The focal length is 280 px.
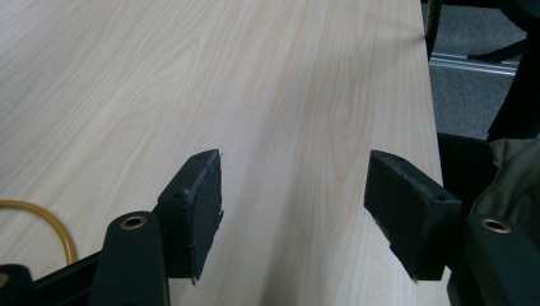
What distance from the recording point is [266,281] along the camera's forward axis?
0.162 metres

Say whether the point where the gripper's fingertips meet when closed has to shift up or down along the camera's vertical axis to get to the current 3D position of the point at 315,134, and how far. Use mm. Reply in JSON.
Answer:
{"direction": "up", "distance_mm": 22}

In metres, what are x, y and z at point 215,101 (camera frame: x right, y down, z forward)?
(-0.048, -0.046, 0.245)

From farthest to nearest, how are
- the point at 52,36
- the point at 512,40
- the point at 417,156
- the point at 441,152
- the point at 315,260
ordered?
1. the point at 512,40
2. the point at 441,152
3. the point at 52,36
4. the point at 417,156
5. the point at 315,260

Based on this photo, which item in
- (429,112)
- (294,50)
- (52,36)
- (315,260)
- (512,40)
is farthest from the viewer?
(512,40)

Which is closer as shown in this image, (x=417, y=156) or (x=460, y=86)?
(x=417, y=156)

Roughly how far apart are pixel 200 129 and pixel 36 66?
0.673 feet

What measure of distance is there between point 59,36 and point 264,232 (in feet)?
1.085

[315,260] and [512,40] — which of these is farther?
[512,40]

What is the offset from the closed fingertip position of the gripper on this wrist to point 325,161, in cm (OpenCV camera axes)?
(3.1, -0.1, 9.3)

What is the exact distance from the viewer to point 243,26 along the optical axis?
31.0 centimetres

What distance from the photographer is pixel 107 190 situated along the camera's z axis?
0.655 feet

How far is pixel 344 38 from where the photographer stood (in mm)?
289

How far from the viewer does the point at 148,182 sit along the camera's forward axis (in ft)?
0.663

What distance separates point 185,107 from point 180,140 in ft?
0.119

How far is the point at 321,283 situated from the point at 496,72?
59.28 inches

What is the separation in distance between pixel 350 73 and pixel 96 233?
243 millimetres

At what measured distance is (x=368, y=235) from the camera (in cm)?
17.5

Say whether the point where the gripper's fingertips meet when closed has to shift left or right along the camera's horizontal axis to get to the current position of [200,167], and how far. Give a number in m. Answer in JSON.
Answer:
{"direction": "left", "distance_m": 0.032}

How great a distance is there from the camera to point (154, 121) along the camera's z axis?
0.235m

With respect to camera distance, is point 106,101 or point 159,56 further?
point 159,56

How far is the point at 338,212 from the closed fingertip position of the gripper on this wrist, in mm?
85

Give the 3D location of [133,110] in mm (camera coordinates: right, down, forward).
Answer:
(-121, -38, 244)

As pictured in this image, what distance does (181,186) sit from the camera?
0.077 meters

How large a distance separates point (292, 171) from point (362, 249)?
69mm

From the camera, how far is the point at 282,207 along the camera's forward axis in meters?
0.187

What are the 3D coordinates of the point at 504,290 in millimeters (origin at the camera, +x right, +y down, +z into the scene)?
(42, 25, 49)
